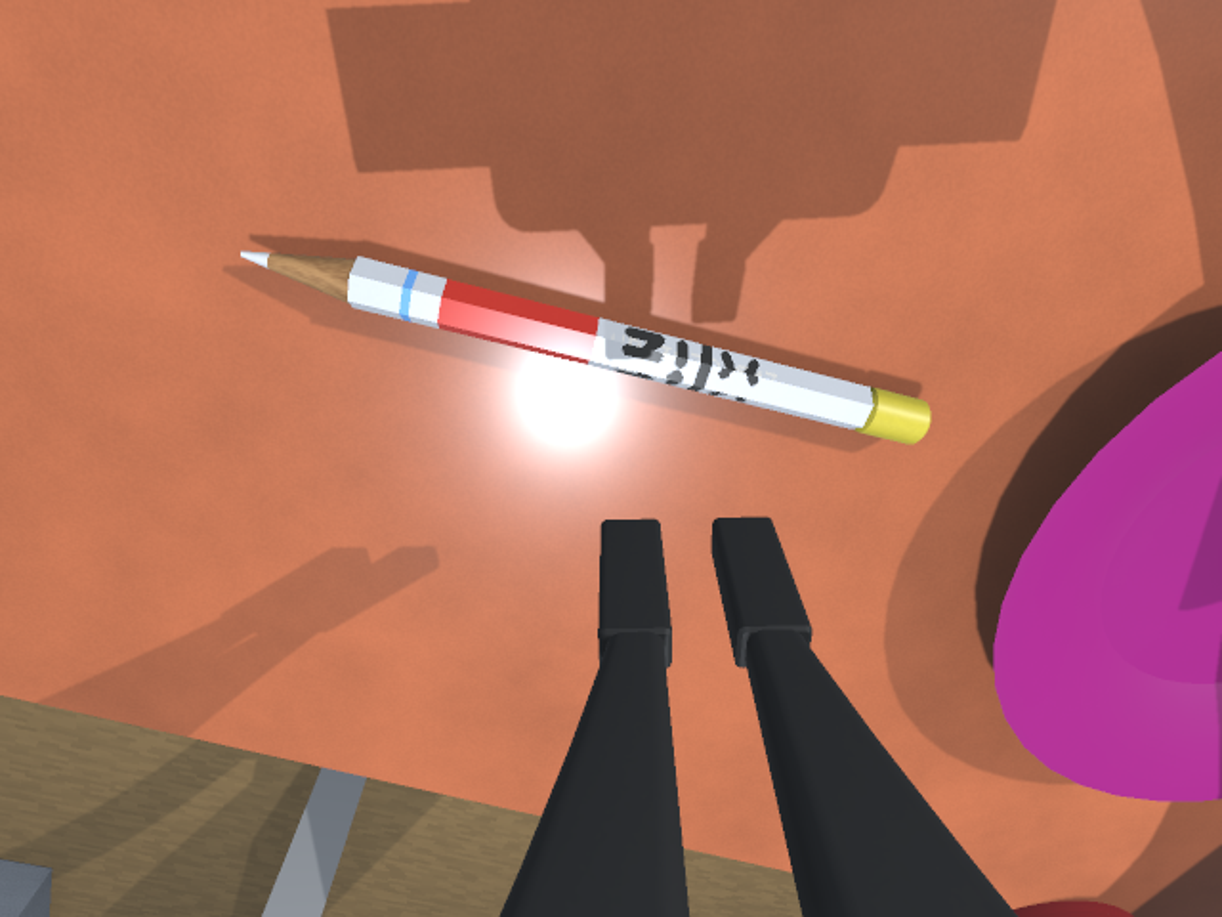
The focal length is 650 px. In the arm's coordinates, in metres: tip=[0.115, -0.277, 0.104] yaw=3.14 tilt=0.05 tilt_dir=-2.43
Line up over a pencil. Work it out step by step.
Pencil: pixel (604, 344)
Going straight down, the gripper lands at: (652, 403)
Error right in the image: about -0.011 m
Error up in the image: about 0.017 m
Image right, in the arm's axes = (cos(yaw), sin(yaw)) = (cos(3.14), sin(3.14)) = (-1.000, 0.002)
Image up, in the arm's axes = (-sin(yaw), cos(yaw)) = (-0.002, -1.000)
Move = error right * image right + error up * image up = -0.011 * (-1.000, 0.002) + 0.017 * (-0.002, -1.000) = (0.011, -0.017) m
Goal = tip + move = (0.115, -0.277) + (0.011, -0.017) = (0.126, -0.294) m
Length of the move = sqrt(0.011^2 + (-0.017)^2) = 0.02025 m
Already lined up (within 0.02 m)? 0.02025 >= 0.02, so no
